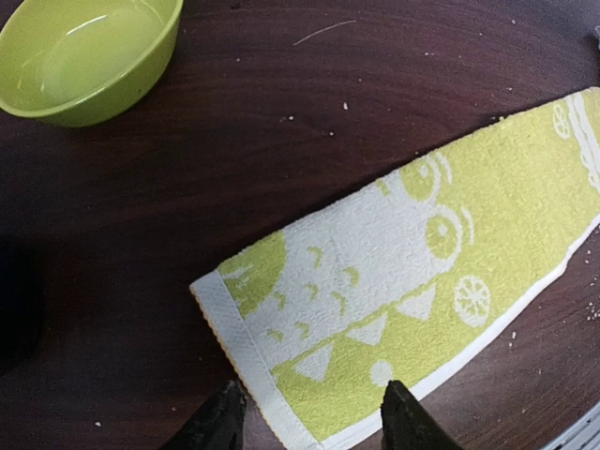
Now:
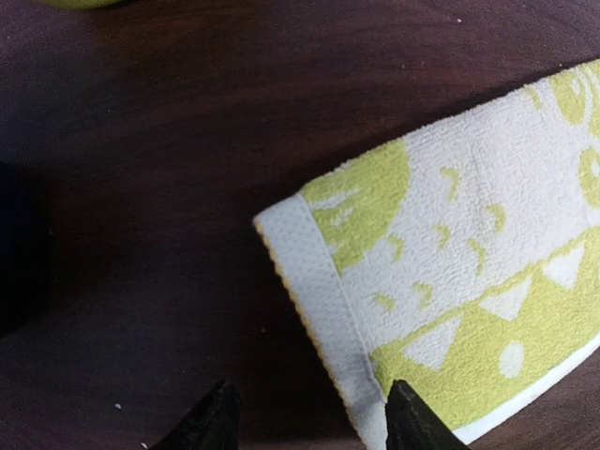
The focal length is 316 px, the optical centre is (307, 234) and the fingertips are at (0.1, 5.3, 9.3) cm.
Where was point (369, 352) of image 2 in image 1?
[270, 369]
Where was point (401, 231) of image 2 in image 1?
[283, 289]
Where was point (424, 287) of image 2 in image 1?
[302, 325]
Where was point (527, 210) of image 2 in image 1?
[377, 268]
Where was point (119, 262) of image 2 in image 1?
[99, 315]
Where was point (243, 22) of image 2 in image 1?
[179, 146]
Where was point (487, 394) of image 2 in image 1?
[365, 398]
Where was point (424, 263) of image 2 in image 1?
[301, 310]
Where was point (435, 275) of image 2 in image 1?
[309, 316]
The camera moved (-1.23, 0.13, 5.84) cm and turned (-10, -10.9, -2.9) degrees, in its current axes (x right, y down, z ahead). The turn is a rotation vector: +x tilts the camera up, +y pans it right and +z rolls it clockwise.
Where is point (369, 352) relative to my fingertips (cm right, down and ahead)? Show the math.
In image 1: (270, 369)
Lens distortion: too large to triangulate
Depth by eye ≈ 9.8 cm
Right of the camera ≈ 2.1 cm
Down from the camera ≈ 3.9 cm
Offset = (right, down, depth) − fingertips = (2.1, 3.9, 9.8) − (0.1, 5.3, 9.3) = (2.0, -1.4, 0.5) cm
Would the fingertips close on that exact spot? maybe
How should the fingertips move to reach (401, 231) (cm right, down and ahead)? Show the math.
In image 1: (283, 289)
Lens distortion: small
Corrected for the turn = (283, 289) rotated by (10, 10.9, 2.9) degrees = (342, 234)
Parallax in x = 342 − 401 = -59 px
Pixels from centre = 342 − 307 = 35 px
Depth = (focal length × move right − pixels from centre × move ahead) / parallax = (316 × (-1.23) − 35 × 5.84) / (-59) = (-388.68 − 204.4) / (-59) = -593.08 / (-59) = 10.1 cm
Right of the camera = (x − centre x) × depth / focal length = (401 − 307) × 10.1 / 316 = 3.0 cm
Down from the camera = (y − centre y) × depth / focal length = (231 − 234) × 10.1 / 316 = -0.1 cm
Offset = (right, down, depth) − fingertips = (3.0, -0.1, 10.1) − (0.1, 5.3, 9.3) = (2.9, -5.4, 0.8) cm
Would the fingertips close on that exact spot? no
